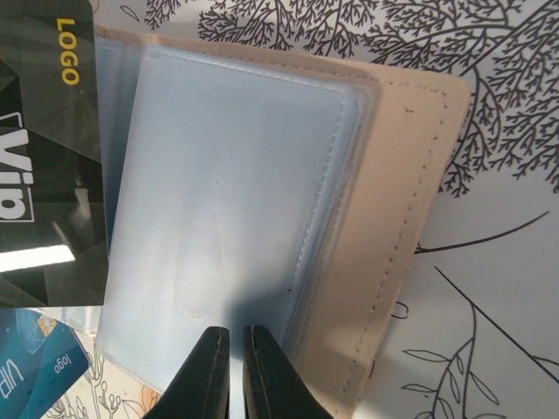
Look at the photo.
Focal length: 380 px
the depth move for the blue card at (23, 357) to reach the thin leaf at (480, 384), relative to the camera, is closer
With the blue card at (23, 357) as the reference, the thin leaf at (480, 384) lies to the right in the picture.
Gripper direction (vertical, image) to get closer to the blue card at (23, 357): down.
